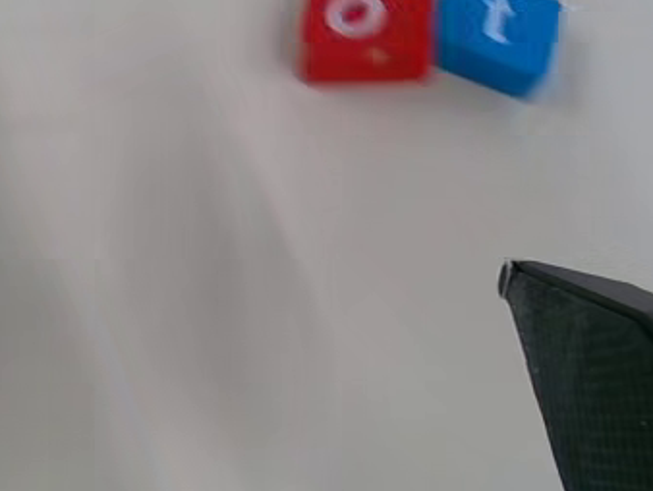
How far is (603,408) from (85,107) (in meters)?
0.142

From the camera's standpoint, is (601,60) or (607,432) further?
(601,60)

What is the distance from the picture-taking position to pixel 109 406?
158 mm

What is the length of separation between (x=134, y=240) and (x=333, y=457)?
6.6 centimetres

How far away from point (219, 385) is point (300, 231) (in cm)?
4.2

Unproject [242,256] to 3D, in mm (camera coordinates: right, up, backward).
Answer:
(-20, -2, -179)

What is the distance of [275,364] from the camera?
172 millimetres

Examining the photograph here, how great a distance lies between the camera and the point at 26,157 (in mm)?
175

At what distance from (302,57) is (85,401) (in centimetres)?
10.1

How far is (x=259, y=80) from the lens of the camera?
0.638 ft

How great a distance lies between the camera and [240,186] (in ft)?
0.604

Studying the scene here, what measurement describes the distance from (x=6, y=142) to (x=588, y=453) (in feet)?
0.476

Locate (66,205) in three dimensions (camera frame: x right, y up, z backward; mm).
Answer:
(-61, 9, -174)

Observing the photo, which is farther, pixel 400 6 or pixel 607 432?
pixel 400 6

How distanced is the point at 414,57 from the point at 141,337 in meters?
0.092

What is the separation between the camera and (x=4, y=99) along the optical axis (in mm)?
180

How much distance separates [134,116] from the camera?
7.30 inches

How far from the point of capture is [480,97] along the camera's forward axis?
205mm

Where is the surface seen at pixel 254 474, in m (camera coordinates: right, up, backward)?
(-0.015, -0.048, -0.161)

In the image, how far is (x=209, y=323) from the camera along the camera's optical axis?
0.564 feet
